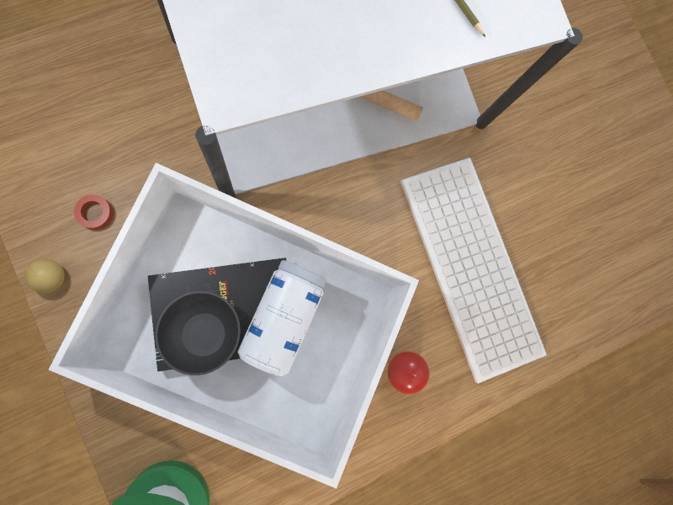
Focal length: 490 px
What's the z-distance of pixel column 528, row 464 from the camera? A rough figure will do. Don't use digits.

one thousand seven hundred forty-five millimetres

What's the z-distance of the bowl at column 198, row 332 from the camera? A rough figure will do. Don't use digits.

seven hundred thirty-two millimetres

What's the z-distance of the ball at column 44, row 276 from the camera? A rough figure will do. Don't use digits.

seven hundred two millimetres

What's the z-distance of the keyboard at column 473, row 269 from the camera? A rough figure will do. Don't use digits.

eight hundred seventeen millimetres

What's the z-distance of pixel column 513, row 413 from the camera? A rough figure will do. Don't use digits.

one thousand seven hundred sixty-two millimetres

